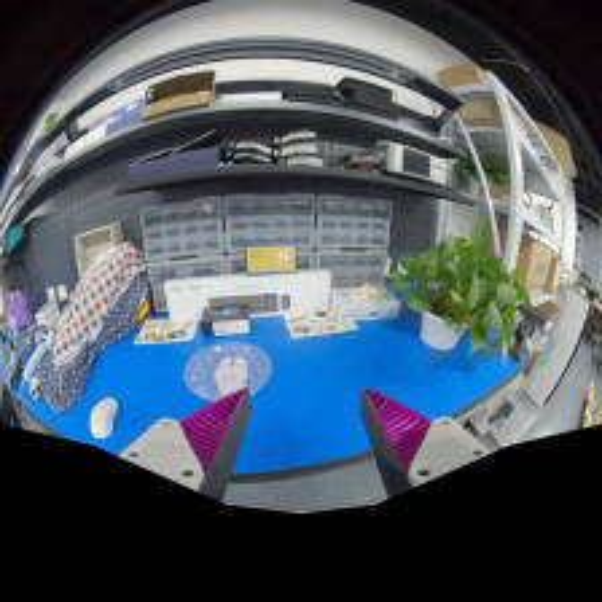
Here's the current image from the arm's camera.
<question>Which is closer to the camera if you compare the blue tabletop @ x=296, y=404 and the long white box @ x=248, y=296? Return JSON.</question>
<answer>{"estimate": "blue tabletop"}</answer>
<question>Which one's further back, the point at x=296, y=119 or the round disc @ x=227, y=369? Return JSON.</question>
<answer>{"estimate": "point at x=296, y=119"}</answer>
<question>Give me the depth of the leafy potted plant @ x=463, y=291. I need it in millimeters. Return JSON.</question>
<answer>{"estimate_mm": 483}</answer>
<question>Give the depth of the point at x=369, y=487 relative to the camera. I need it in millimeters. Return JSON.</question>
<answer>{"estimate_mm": 857}</answer>
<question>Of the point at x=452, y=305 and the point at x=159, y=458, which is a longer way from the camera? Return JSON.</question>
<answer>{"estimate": "point at x=452, y=305"}</answer>
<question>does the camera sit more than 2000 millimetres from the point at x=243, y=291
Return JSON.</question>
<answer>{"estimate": false}</answer>
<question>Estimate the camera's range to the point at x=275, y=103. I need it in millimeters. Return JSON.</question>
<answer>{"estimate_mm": 489}</answer>
